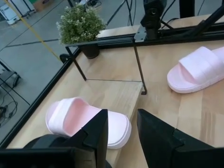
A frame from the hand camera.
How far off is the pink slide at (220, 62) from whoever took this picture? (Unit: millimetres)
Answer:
354
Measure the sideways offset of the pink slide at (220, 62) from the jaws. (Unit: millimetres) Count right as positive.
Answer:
+251
